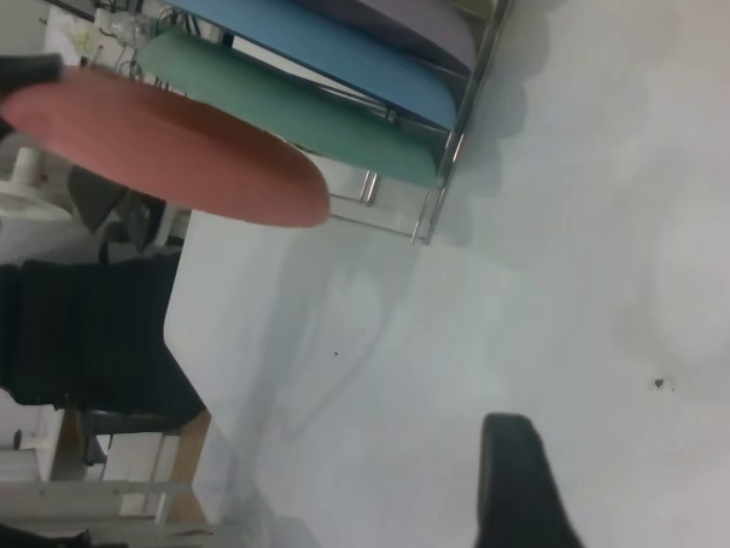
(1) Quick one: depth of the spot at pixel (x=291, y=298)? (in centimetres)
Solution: Roughly 67.3 cm from the viewpoint.
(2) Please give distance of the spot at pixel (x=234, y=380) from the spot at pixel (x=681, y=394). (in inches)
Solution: Straight line: 20.0 in.
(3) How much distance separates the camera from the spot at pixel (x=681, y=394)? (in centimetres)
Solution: I'd say 33.2 cm.
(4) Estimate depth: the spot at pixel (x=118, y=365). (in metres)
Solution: Looks like 1.781 m.
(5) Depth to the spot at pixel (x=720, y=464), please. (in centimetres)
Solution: It's 31.2 cm away.
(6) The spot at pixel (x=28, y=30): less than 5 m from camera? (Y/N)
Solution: Y
